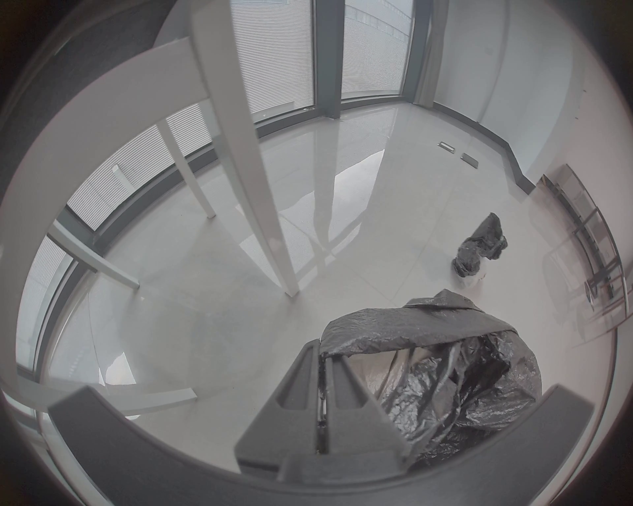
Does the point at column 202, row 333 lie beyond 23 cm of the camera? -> yes
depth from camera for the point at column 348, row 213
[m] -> It's 0.491 m away.
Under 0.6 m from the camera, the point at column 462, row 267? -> yes
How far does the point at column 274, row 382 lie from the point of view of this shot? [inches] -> Roughly 10.9 in.
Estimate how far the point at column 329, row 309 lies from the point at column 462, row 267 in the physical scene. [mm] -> Estimated: 331 mm.
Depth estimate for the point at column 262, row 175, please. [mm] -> About 129 mm from the camera.
